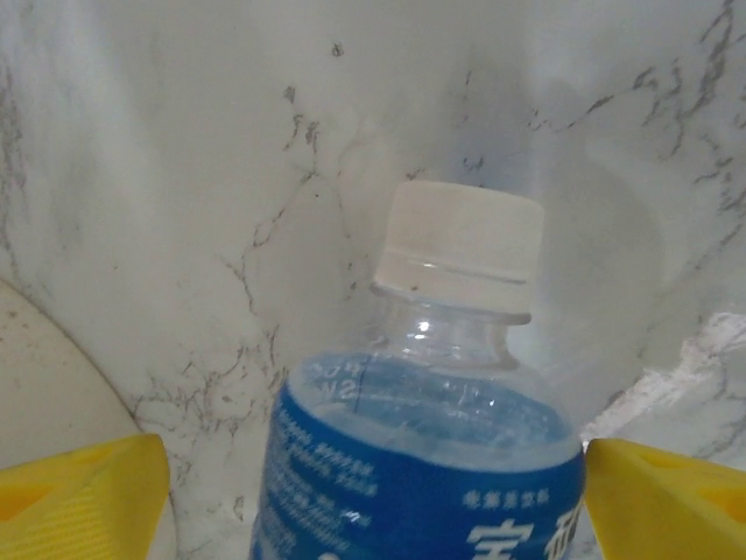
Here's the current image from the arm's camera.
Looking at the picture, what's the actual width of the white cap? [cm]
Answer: 3.6 centimeters
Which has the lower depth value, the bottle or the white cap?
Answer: The bottle
